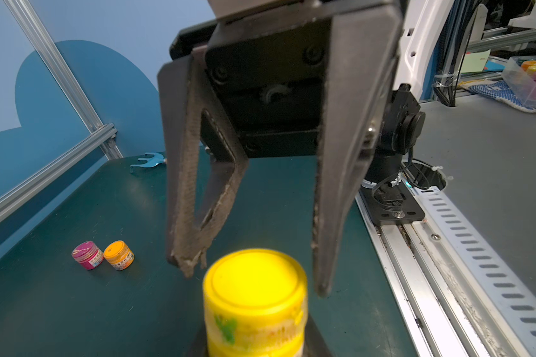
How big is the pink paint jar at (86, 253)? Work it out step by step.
Physical size: about 4.3 cm
Edge pixels: (78, 245), (97, 265)
Apparent size = sqrt((97 - 78)^2 + (265 - 245)^2) = 28 px
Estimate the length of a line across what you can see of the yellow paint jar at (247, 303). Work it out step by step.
Physical size: about 3.2 cm
Edge pixels: (203, 303), (307, 303)
Apparent size = 307 - 203 = 104 px
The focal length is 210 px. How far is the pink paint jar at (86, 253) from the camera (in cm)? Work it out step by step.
Distance from the camera = focal length * physical size / apparent size = 210 * 4.3 / 28 = 32.2 cm
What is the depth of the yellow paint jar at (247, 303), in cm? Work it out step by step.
Distance from the camera = focal length * physical size / apparent size = 210 * 3.2 / 104 = 6.5 cm
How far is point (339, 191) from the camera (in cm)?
7.3
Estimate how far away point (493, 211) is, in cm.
30.6
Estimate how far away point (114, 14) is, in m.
0.503
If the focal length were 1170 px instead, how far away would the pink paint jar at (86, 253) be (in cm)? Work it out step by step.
Distance from the camera = focal length * physical size / apparent size = 1170 * 4.3 / 28 = 179.7 cm
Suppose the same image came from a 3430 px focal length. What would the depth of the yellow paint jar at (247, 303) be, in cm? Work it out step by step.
Distance from the camera = focal length * physical size / apparent size = 3430 * 3.2 / 104 = 105.5 cm
